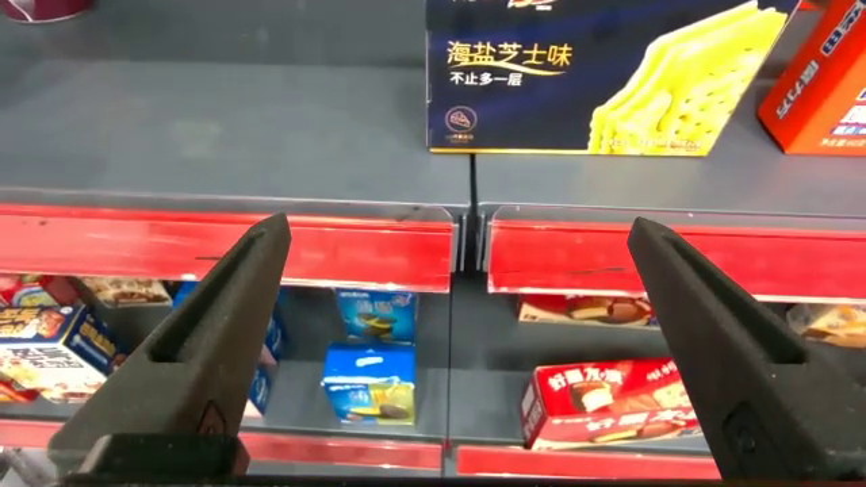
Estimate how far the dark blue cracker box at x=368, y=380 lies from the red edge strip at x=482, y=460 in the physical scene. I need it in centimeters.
19.2 centimeters
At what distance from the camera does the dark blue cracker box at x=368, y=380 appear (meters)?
0.458 meters
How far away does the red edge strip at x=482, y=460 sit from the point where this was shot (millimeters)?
535 millimeters
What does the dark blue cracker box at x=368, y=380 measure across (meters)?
0.096 meters
